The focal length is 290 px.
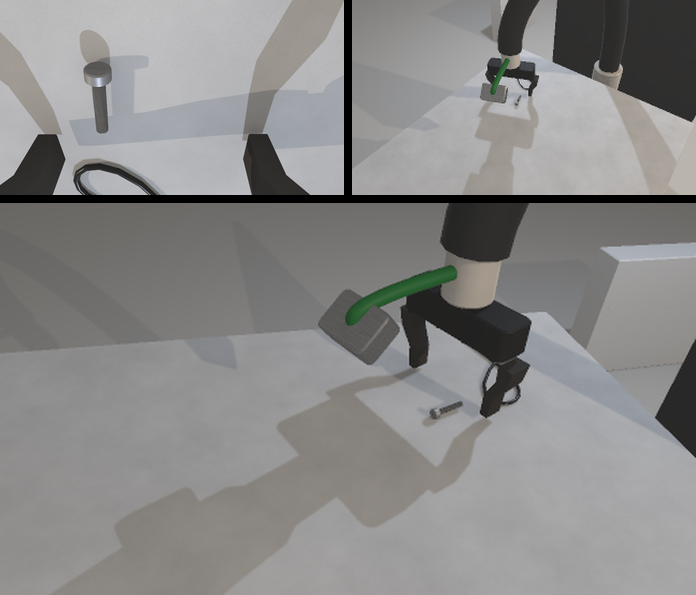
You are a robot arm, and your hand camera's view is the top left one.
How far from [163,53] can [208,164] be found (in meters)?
0.079

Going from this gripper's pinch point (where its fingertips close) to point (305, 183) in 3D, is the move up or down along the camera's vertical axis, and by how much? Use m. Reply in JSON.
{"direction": "down", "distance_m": 0.028}

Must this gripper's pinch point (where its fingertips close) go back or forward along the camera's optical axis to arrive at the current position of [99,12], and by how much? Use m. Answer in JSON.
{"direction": "back", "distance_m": 0.040}

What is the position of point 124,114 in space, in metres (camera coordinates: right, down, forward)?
(-0.024, 0.008, 0.145)

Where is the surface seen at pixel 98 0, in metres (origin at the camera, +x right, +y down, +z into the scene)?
(-0.027, -0.036, 0.107)

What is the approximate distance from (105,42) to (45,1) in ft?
0.086

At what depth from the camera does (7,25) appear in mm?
115

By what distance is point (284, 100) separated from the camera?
137 millimetres

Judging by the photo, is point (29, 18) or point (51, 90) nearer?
point (29, 18)

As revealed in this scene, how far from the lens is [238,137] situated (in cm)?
15.5

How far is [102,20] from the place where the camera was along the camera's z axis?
0.370ft

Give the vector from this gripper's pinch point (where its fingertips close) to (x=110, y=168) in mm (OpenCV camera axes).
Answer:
(-26, 16, 21)

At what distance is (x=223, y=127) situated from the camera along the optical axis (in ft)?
0.492

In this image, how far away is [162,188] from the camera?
0.618 feet

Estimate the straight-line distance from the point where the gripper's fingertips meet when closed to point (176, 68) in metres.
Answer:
0.047

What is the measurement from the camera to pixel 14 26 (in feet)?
0.378

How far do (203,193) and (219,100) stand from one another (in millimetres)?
82

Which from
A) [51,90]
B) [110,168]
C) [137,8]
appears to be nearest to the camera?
[137,8]

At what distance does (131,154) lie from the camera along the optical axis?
0.546ft

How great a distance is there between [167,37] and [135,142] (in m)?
0.067

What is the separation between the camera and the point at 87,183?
0.186 meters

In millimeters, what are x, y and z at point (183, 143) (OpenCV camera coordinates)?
(6, 25, 159)

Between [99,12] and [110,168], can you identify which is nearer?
[99,12]

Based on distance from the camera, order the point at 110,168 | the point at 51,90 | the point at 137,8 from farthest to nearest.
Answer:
1. the point at 110,168
2. the point at 51,90
3. the point at 137,8

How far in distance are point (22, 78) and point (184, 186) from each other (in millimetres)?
114
